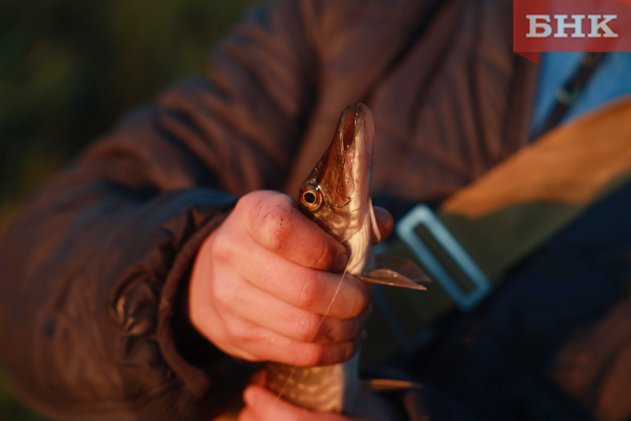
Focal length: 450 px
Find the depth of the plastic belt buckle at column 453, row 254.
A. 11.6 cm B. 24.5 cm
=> B.
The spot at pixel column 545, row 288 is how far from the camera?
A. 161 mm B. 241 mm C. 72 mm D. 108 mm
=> B.
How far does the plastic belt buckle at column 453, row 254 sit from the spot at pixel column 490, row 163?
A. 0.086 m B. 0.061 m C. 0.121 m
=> B.
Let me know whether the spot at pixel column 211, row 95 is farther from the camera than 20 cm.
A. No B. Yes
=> B.
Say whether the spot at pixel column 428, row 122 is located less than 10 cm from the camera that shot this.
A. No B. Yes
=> A.
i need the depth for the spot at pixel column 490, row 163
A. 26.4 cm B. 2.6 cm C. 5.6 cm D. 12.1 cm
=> A.
